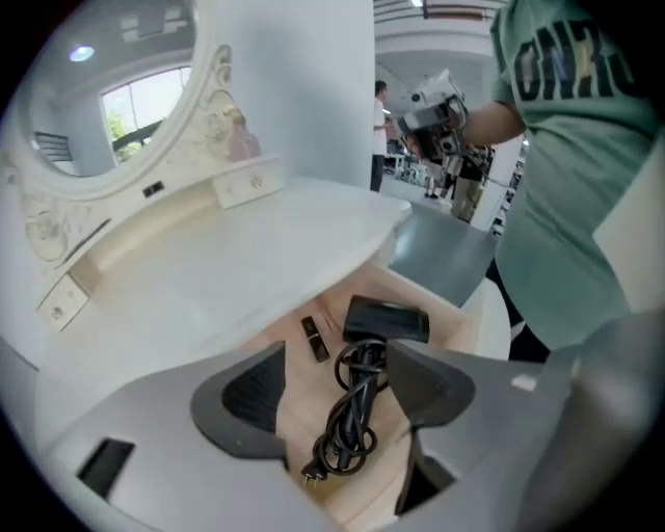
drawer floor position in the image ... (442, 325)
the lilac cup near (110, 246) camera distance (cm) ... not in this picture
